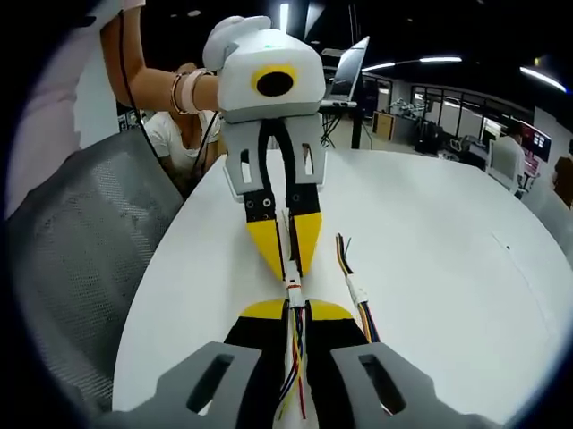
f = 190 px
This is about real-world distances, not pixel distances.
### What's the distance between point 372,297 and point 409,205?
Approx. 21.1 centimetres

### Give me the depth of point 299,245.
Approx. 13.7 centimetres

### Compare the depth of point 394,79 and point 409,205. Which is farther?
Point 394,79

